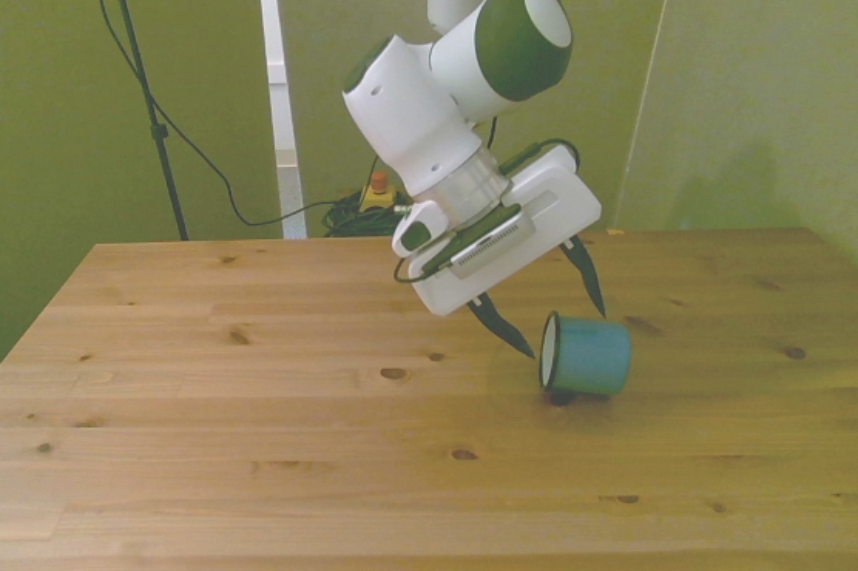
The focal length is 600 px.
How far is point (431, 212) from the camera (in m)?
0.57
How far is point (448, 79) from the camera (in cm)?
57.7
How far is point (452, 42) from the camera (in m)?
0.57
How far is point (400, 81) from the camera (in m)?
0.53
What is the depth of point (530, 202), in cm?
58.1
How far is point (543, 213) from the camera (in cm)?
58.1
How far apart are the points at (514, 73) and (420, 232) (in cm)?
16.6
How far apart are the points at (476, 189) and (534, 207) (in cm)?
6.7
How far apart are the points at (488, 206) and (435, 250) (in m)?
0.07
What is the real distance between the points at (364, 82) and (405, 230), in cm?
14.6
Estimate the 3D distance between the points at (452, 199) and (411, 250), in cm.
6.9
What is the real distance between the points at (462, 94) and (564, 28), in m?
0.10
